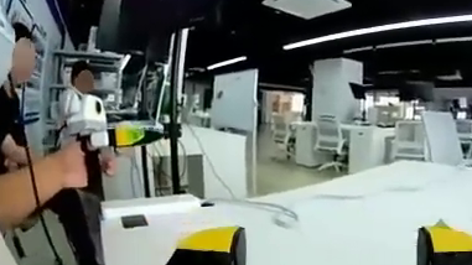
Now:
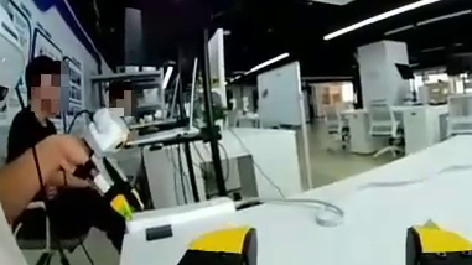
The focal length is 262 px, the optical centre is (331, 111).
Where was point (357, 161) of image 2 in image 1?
[300, 172]
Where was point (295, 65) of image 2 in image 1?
[254, 71]
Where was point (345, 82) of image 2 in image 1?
[296, 92]
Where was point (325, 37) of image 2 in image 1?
[284, 47]
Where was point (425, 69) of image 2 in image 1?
[377, 91]
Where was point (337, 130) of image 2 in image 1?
[283, 140]
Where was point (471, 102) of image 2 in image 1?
[418, 128]
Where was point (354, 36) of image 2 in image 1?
[313, 50]
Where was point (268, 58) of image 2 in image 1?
[225, 59]
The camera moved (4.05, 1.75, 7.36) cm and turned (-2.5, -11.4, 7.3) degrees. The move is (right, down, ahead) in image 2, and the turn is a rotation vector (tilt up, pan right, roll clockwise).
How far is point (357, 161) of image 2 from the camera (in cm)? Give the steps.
Same point in image 1: (300, 172)
Lens distortion: small
With the camera's turn undone = (300, 172) rotated by (2.5, 11.4, -7.3) degrees = (359, 160)
Shift in x = 359 - 357 = 2 px, too small to triangulate
Depth by eye ≈ 391.2 cm
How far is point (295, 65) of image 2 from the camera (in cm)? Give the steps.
Same point in image 1: (254, 71)
Lens distortion: small
With the camera's turn undone = (254, 71) rotated by (2.5, 11.4, -7.3) degrees = (303, 68)
Shift in x = 303 - 295 = 8 px, too small to triangulate
Depth by eye ≈ 240.8 cm
